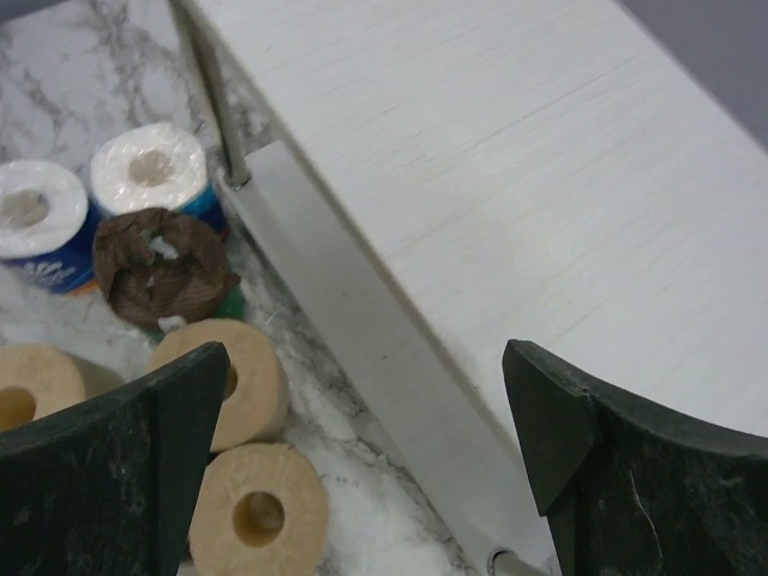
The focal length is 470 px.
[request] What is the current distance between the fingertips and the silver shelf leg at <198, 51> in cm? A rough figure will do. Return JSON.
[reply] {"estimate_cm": 30}
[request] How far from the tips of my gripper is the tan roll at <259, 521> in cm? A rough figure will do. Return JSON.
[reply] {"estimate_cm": 32}
